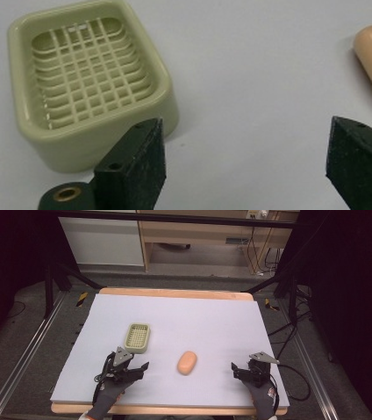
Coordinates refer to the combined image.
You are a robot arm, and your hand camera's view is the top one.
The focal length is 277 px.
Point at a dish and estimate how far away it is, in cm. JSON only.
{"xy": [89, 83], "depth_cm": 18.6}
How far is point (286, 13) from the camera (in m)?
0.26
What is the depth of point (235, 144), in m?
0.18
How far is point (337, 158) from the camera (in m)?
0.10
